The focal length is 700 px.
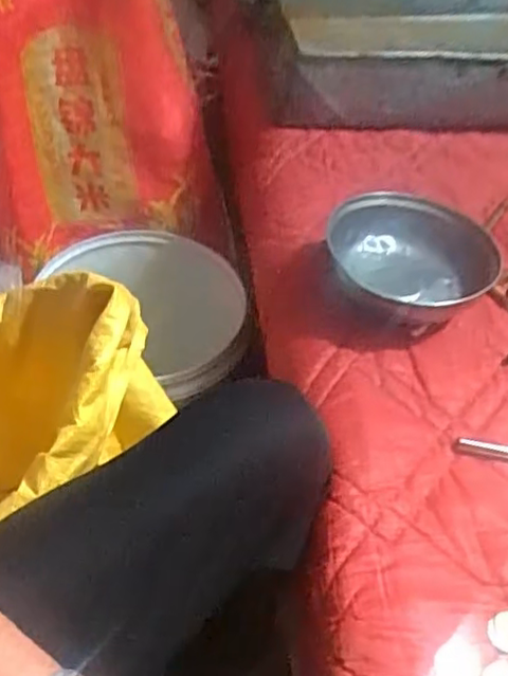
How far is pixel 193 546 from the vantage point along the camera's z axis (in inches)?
18.04

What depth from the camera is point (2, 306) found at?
2.161 feet

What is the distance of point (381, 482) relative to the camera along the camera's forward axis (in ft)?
1.595

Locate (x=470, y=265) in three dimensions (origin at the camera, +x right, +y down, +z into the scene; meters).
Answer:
(0.180, -0.059, 0.610)

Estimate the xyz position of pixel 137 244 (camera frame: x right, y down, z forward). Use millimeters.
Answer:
(-162, -127, 980)

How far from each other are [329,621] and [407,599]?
0.050 meters

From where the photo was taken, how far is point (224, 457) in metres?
0.460

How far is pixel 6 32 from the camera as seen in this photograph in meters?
0.796

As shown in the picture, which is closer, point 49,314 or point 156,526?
point 156,526

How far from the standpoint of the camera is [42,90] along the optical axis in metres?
0.845

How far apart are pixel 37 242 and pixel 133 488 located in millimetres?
606

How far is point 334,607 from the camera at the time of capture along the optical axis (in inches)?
16.86

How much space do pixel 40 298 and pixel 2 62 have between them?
36.4cm

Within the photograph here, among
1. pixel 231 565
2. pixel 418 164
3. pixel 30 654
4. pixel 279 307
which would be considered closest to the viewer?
pixel 30 654

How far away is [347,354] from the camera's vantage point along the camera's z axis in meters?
0.570

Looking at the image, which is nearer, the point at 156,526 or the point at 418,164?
the point at 156,526

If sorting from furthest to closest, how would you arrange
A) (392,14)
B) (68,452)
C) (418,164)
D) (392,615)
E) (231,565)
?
(392,14), (418,164), (68,452), (231,565), (392,615)

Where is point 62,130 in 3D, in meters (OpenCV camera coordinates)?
(-0.237, -0.255, 0.886)

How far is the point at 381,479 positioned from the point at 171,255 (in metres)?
0.571

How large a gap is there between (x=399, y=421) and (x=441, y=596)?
5.43 inches

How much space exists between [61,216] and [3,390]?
33.8 cm

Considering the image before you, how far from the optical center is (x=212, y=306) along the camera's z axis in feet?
3.249
